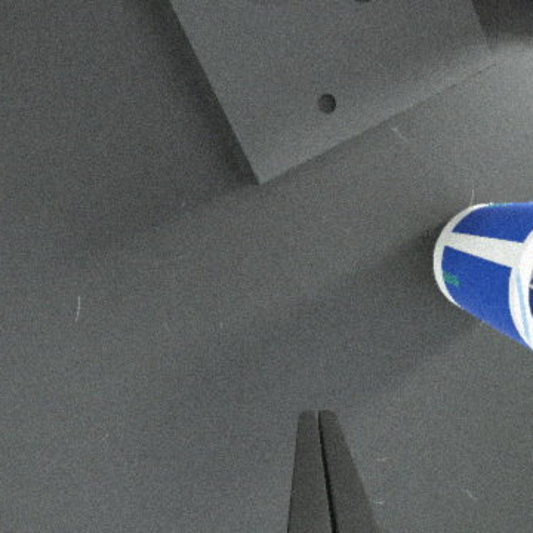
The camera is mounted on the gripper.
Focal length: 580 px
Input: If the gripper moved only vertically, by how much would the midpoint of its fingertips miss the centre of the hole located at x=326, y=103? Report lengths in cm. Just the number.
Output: 7
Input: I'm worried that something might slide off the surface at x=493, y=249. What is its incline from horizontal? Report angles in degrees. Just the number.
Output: 87
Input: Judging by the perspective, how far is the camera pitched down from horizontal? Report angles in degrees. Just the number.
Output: 77
